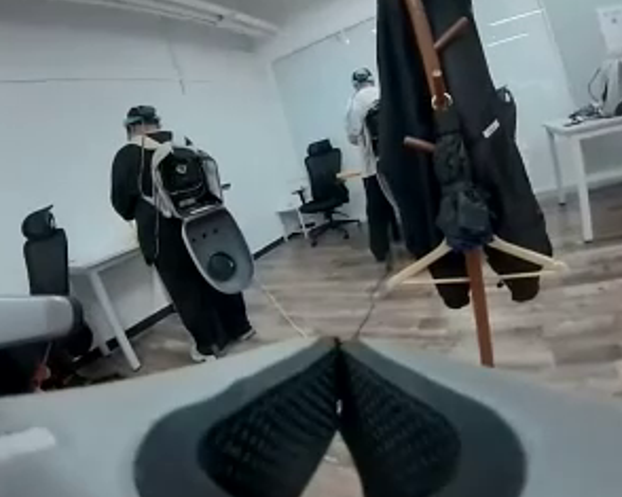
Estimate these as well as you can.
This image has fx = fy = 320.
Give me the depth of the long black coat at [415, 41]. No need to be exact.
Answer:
60 cm
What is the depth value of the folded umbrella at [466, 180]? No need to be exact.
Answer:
56 cm
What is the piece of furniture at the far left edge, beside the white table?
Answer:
It is a black office chair with a headrest.
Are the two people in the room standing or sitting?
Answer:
Both are standing.
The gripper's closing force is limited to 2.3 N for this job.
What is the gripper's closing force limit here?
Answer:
2.3 N
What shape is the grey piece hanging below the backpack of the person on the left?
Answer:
It is a rounded, elongated oval.
